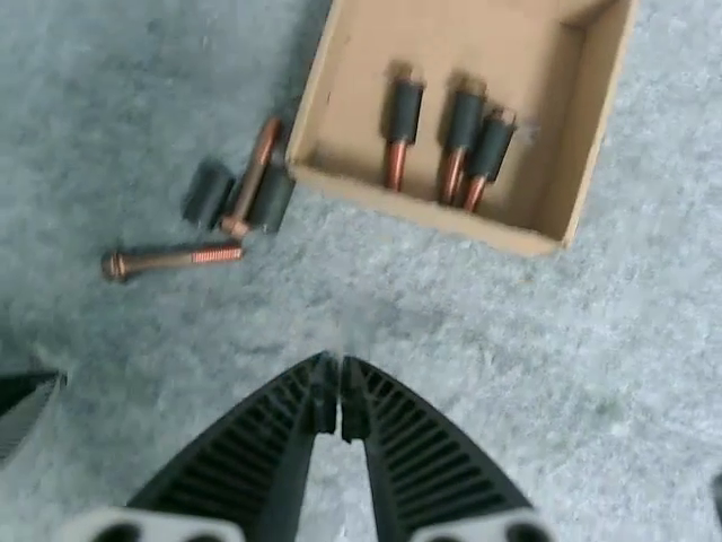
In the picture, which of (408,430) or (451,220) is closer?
(408,430)

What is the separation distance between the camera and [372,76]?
0.308 metres

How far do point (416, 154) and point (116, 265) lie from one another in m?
0.181

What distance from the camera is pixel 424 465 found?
0.092 meters

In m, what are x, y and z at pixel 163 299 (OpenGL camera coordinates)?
(-0.120, -0.016, -0.289)

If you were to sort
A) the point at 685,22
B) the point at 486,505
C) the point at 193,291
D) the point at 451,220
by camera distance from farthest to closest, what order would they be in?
the point at 685,22 → the point at 193,291 → the point at 451,220 → the point at 486,505

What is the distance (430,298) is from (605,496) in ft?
0.502

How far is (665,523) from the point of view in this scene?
299mm

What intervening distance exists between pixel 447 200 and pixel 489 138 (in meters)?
0.042

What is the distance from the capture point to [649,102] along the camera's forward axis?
1.053 feet

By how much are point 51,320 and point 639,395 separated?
13.46 inches

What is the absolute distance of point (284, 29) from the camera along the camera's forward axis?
30.8 cm

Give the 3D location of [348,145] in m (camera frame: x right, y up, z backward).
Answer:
(-0.016, 0.076, -0.303)

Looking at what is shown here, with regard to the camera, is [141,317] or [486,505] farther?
[141,317]

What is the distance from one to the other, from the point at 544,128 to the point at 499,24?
7.1 centimetres

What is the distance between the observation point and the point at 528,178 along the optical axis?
12.20 inches

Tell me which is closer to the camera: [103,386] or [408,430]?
[408,430]

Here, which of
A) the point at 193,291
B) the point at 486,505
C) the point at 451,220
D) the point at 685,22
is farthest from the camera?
the point at 685,22

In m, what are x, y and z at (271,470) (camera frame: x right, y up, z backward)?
(-0.018, -0.035, -0.089)

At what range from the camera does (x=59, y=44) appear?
0.297 meters

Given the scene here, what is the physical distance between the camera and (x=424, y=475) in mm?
89

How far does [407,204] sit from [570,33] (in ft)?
0.544

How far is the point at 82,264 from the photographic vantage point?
28.8 centimetres
